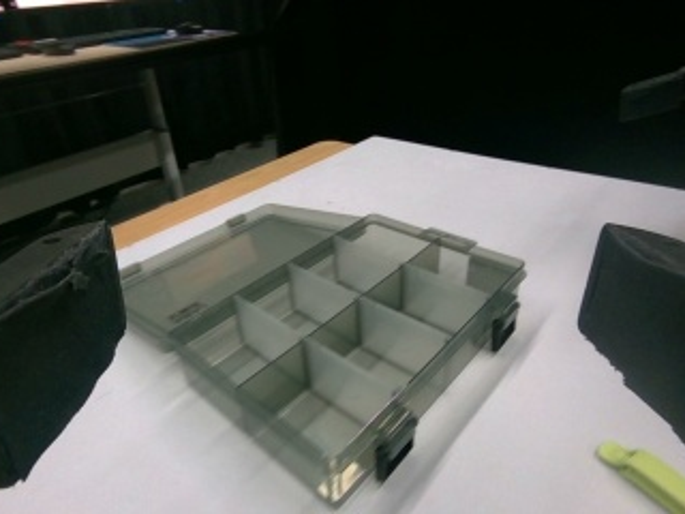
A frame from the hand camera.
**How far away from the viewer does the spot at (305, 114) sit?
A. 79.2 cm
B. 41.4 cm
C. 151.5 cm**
C

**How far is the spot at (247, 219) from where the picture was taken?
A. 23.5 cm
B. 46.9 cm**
B

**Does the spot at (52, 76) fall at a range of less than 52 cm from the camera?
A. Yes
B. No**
B

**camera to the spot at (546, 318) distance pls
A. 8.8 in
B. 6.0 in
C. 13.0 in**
C

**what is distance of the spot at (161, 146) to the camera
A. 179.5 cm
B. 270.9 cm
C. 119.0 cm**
A

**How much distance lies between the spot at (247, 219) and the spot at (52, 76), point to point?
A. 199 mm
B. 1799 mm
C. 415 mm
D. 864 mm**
D

